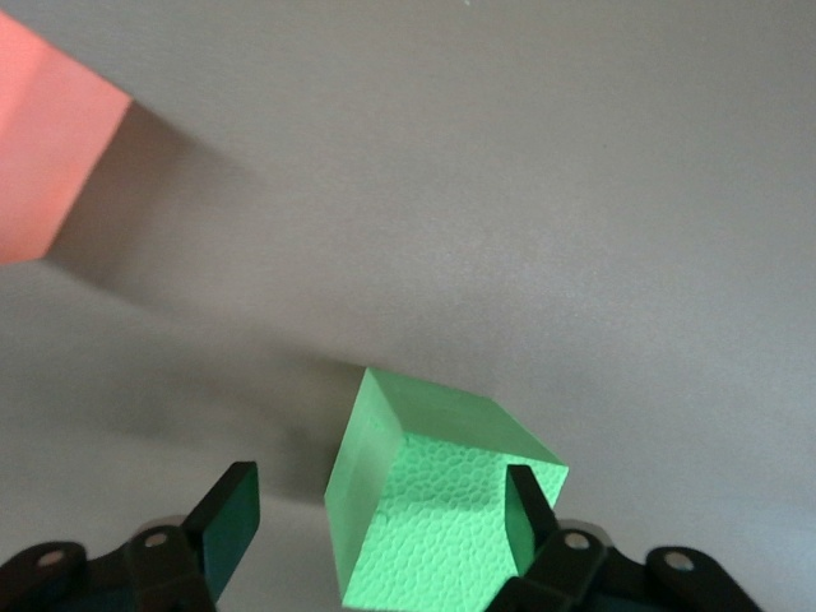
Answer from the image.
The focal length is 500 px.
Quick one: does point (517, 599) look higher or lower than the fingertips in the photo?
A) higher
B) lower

B) lower

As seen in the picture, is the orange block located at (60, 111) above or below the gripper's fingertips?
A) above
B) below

A) above

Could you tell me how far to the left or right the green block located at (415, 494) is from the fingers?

right by 11 millimetres

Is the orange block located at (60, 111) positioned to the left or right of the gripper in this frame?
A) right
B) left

B) left

